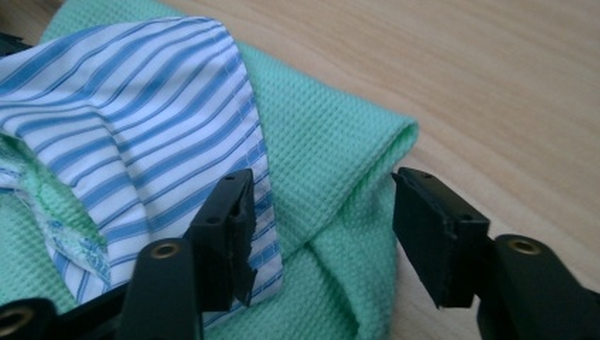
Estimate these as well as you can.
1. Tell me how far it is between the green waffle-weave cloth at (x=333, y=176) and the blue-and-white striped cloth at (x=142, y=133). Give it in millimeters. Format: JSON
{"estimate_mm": 72}
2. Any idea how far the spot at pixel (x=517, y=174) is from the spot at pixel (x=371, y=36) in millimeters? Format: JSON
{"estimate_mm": 97}
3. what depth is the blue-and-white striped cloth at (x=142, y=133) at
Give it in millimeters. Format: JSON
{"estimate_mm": 114}
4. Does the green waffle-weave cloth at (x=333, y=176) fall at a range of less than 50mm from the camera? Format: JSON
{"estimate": false}
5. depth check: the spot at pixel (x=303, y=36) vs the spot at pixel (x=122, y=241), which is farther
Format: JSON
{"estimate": "spot at pixel (x=303, y=36)"}
